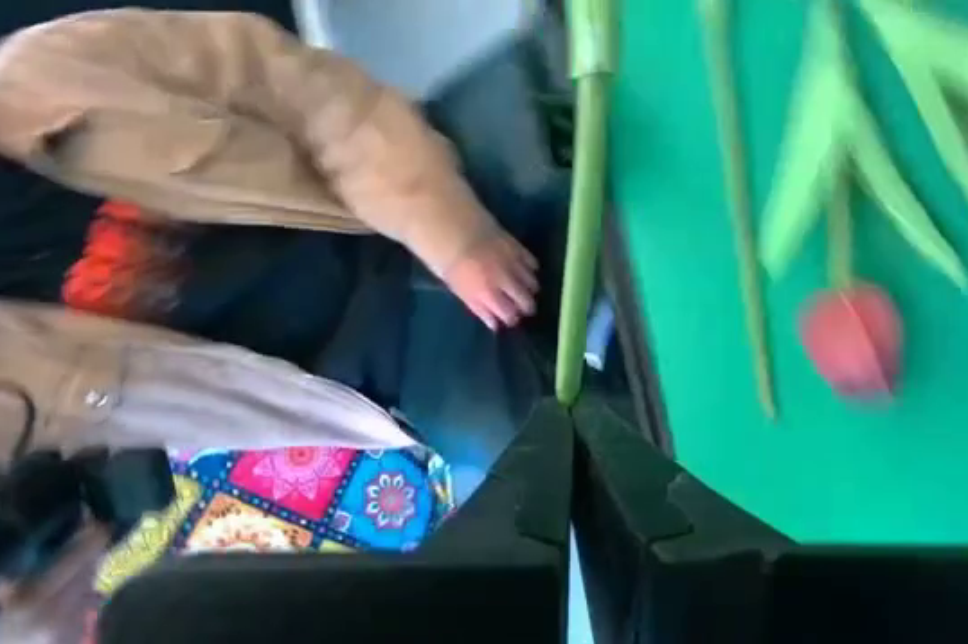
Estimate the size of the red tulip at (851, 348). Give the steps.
Real span: about 4.4 cm
Edge pixels: (851, 288), (851, 396)
Span in pixels = 396 - 288 = 108 px
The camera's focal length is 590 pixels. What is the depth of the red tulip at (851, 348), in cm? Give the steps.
Depth = focal length * real span / span in pixels = 590 * 4.4 / 108 = 24.0 cm
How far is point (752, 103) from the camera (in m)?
0.266
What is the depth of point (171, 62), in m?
0.480
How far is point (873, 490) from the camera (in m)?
0.252
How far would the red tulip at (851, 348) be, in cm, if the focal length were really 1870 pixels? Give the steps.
Depth = focal length * real span / span in pixels = 1870 * 4.4 / 108 = 76.2 cm
